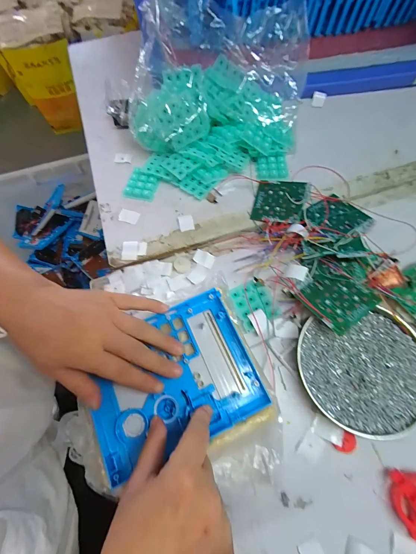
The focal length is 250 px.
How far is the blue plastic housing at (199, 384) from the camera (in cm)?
26.4
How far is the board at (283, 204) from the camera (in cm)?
36.1
